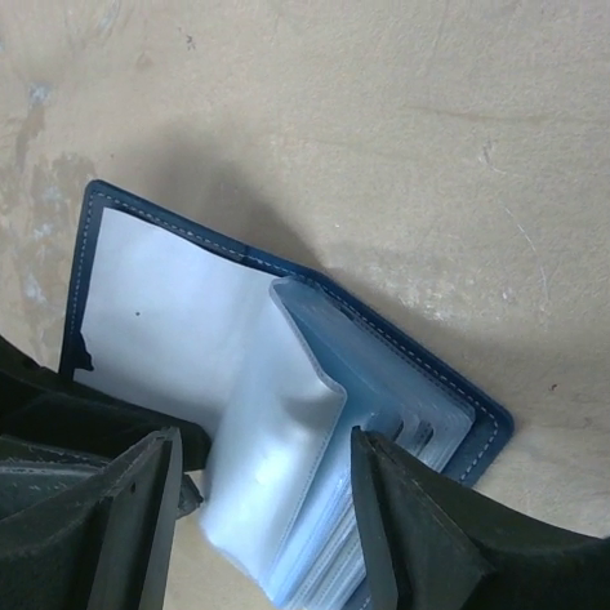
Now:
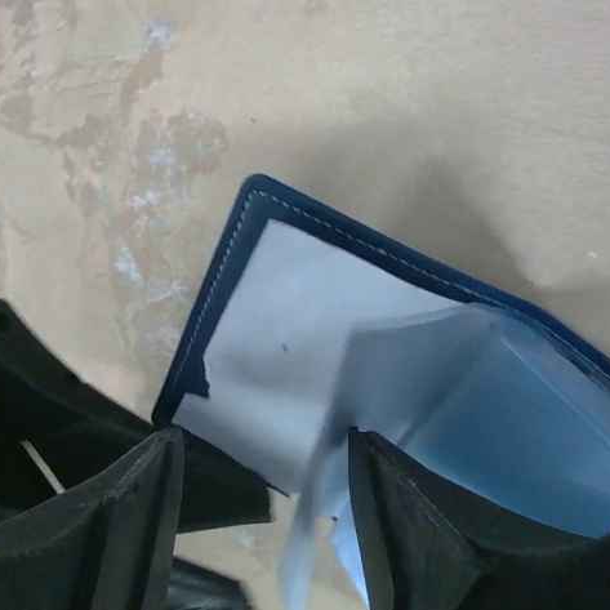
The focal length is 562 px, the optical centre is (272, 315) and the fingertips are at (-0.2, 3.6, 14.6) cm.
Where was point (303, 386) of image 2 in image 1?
[154, 342]
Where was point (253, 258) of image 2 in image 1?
[99, 242]
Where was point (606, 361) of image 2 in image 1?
[362, 306]
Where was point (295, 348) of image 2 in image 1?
[144, 313]
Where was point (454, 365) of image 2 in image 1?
[254, 317]
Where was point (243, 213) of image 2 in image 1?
[89, 210]
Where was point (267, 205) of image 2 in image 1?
[104, 202]
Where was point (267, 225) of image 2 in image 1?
[104, 213]
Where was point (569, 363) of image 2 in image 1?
[338, 311]
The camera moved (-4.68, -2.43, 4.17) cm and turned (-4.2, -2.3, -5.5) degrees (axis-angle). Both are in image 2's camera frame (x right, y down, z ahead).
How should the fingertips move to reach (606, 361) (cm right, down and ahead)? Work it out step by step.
Same point in image 1: (362, 306)
Lens distortion: small
Corrected for the turn = (362, 306) rotated by (4.2, 2.3, 5.5) degrees = (388, 274)
Disparity in x = 388 − 606 = -218 px
Pixels from centre = 388 − 272 = 116 px
Depth = (focal length × move right − pixels from centre × move ahead) ÷ disparity = (562 × (-4.68) − 116 × 4.17) ÷ (-218) = (-2630.16 − 483.72) ÷ (-218) = -3113.88 ÷ (-218) = 14.3 cm
Right of the camera = (x − centre x) × depth ÷ focal length = (606 − 272) × 14.3 ÷ 562 = 8.5 cm
Down from the camera = (y − centre y) × depth ÷ focal length = (361 − 315) × 14.3 ÷ 562 = 1.2 cm
From the fingertips = (right, down, depth) − fingertips = (8.5, 1.2, 14.3) − (-0.2, 3.6, 14.6) = (8.7, -2.4, -0.3) cm
Would closing now pinch that exact spot? no
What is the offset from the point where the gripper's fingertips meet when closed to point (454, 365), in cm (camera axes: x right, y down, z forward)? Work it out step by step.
Same point in image 1: (254, 317)
Lens distortion: small
Corrected for the turn = (254, 317) rotated by (4.2, 2.3, 5.5) degrees = (278, 275)
Disparity in x = 278 − 454 = -176 px
Pixels from centre = 278 − 272 = 6 px
Depth = (focal length × move right − pixels from centre × move ahead) ÷ disparity = (562 × (-4.68) − 6 × 4.17) ÷ (-176) = (-2630.16 − 25.02) ÷ (-176) = -2655.18 ÷ (-176) = 15.1 cm
Right of the camera = (x − centre x) × depth ÷ focal length = (454 − 272) × 15.1 ÷ 562 = 4.9 cm
Down from the camera = (y − centre y) × depth ÷ focal length = (365 − 315) × 15.1 ÷ 562 = 1.3 cm
From the fingertips = (right, down, depth) − fingertips = (4.9, 1.3, 15.1) − (-0.2, 3.6, 14.6) = (5.1, -2.3, 0.5) cm
Would closing now pinch that exact spot? no
